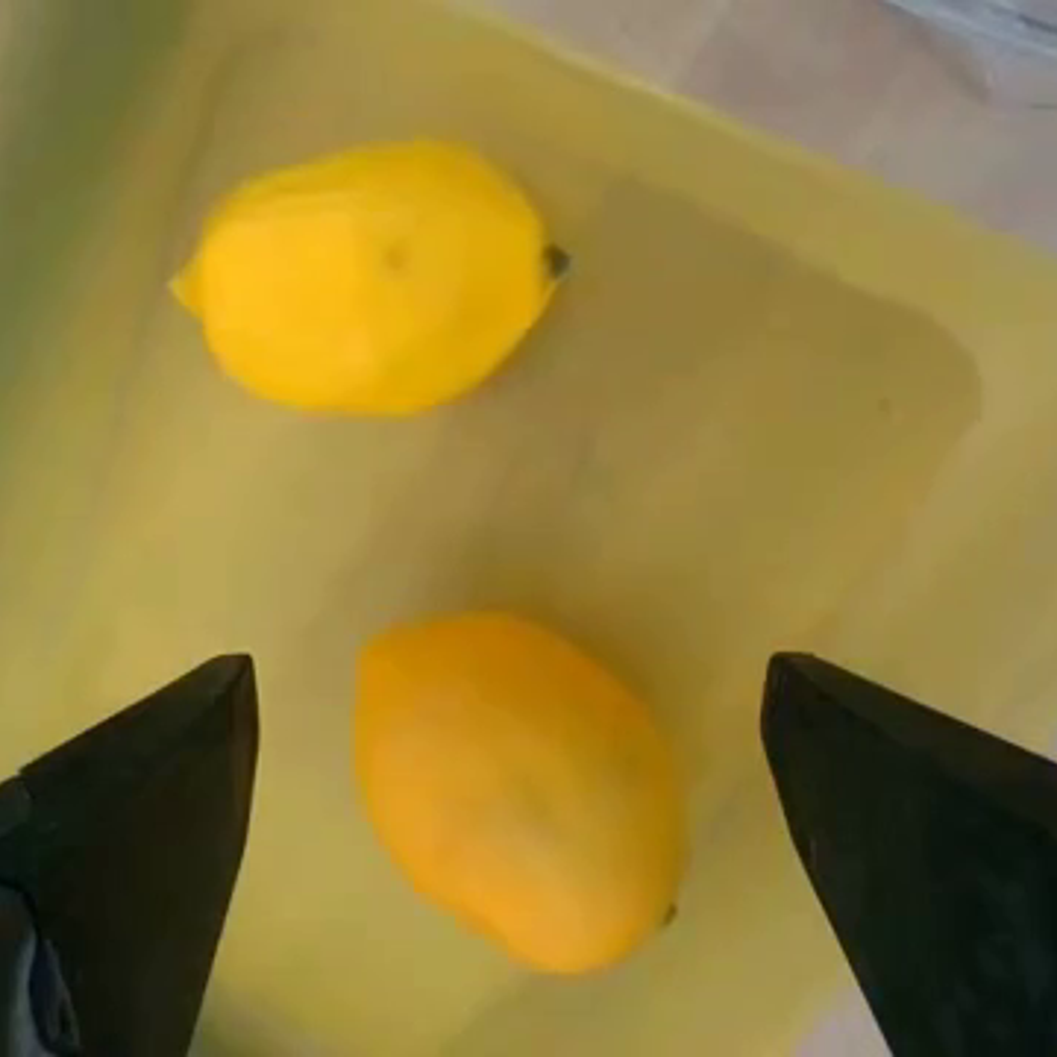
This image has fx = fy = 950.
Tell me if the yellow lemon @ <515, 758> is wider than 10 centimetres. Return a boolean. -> False
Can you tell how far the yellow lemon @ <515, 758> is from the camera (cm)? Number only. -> 17.0
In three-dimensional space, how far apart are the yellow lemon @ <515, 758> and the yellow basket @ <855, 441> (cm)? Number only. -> 9.1
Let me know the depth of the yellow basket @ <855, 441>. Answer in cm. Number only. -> 18.5
